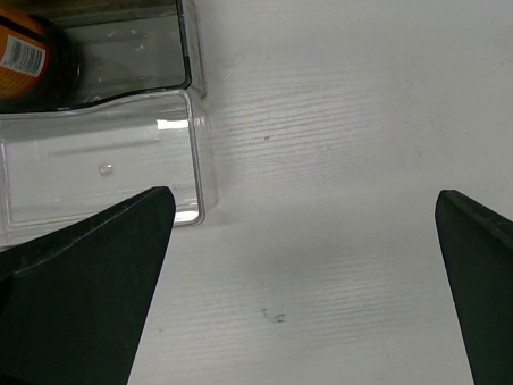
* **finger-to-racked jar at pixel [8, 55] gap (centimetres):** 19.8
